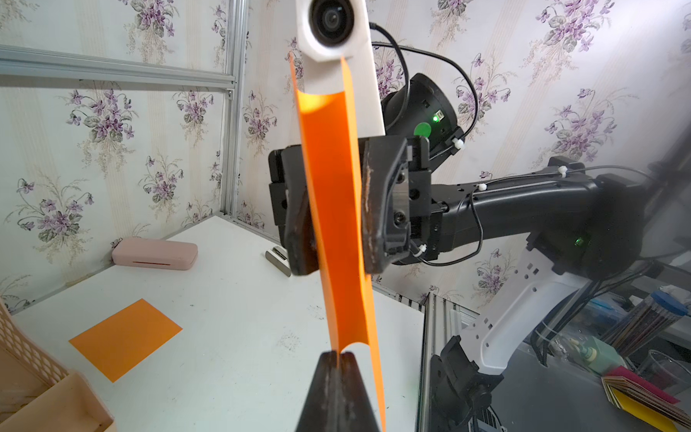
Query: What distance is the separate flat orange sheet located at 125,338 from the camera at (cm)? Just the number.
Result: 45.4
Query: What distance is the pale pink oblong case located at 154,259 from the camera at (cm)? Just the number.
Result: 59.4
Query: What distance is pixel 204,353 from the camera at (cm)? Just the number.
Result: 46.8
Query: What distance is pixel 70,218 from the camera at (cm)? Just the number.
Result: 50.6
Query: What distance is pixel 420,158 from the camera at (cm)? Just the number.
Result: 16.1
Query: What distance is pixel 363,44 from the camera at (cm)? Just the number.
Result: 13.0
